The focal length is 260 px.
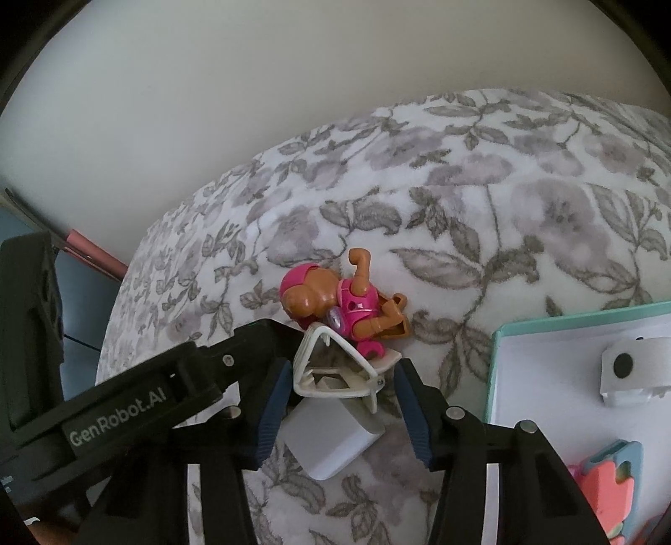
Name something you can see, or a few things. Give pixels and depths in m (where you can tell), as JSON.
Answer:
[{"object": "teal box", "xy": [499, 336], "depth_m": 0.088}, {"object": "white clip", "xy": [336, 369]}]

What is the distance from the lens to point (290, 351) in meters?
0.147

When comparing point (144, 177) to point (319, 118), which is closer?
point (319, 118)

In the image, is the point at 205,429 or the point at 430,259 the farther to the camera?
the point at 430,259

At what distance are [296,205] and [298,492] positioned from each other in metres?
0.238

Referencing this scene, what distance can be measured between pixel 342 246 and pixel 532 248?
13.1 centimetres

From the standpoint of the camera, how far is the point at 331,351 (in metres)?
0.132

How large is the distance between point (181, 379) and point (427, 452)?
0.072 metres

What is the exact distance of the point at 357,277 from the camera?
13.7cm

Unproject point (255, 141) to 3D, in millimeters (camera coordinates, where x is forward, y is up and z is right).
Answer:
(359, 256, -142)

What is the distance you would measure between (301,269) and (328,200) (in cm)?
9.7

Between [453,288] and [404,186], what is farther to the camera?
[404,186]

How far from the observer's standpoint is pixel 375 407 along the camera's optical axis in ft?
0.401

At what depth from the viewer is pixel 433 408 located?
0.243 feet

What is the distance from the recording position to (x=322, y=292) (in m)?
0.140

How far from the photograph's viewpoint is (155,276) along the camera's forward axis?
388 mm

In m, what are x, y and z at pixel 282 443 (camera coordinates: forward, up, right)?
(0.146, -0.097, -0.038)

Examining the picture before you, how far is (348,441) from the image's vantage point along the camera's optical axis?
106 mm
